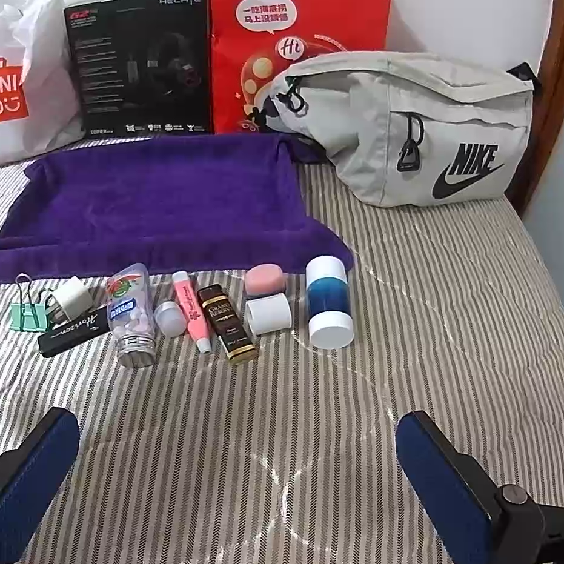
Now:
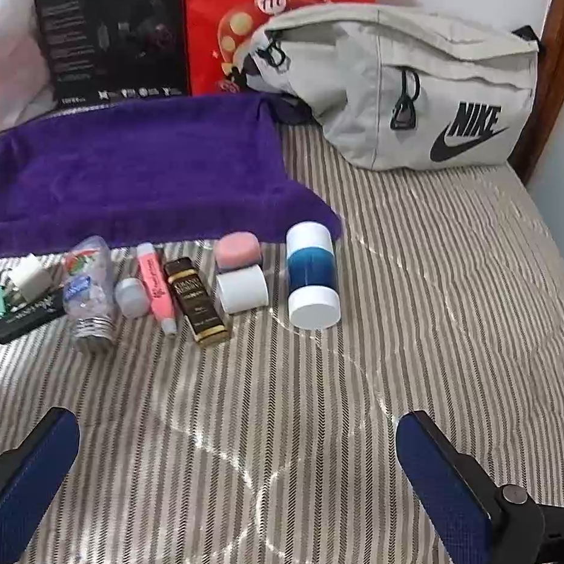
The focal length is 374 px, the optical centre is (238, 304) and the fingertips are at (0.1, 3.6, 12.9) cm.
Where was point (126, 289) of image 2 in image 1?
[165, 311]
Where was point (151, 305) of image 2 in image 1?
[188, 326]
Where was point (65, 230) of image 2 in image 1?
[102, 256]
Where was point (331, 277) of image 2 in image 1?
[345, 303]
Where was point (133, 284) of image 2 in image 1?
[171, 307]
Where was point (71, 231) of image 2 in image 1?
[108, 257]
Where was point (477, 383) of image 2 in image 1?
[473, 396]
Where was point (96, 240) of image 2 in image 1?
[139, 267]
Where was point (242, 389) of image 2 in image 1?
[269, 399]
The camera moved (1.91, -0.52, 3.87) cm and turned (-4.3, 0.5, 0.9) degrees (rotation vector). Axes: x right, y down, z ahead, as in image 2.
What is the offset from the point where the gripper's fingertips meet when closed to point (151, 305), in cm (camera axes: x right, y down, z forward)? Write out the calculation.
Match in image 1: (188, 326)
Lens distortion: small
Corrected for the turn = (188, 326) rotated by (4.3, -0.5, -0.9) degrees = (185, 299)
Disparity in x = 185 - 151 = 34 px
Pixels from centre = 185 - 238 = -53 px
Depth = (focal length * move right - pixels from centre * move ahead) / disparity = (374 * 1.91 - (-53) * 3.87) / 34 = (714.34 - (-205.11)) / 34 = 919.45 / 34 = 27.0 cm
Right of the camera = (x - centre x) * depth / focal length = (151 - 238) * 27.0 / 374 = -6.3 cm
Down from the camera = (y - centre y) * depth / focal length = (305 - 304) * 27.0 / 374 = 0.1 cm
Offset = (right, down, depth) - fingertips = (-6.3, 0.1, 27.0) - (0.1, 3.6, 12.9) = (-6.4, -3.5, 14.1) cm
Between the fingers? no
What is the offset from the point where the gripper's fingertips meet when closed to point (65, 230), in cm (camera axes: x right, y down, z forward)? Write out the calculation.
Match in image 1: (102, 256)
Lens distortion: too large to triangulate
Depth: about 29.0 cm
Right of the camera: about -14.8 cm
Down from the camera: about -6.3 cm
Offset = (right, down, depth) - fingertips = (-14.8, -6.3, 29.0) - (0.1, 3.6, 12.9) = (-14.9, -9.9, 16.1) cm
Between the fingers? no
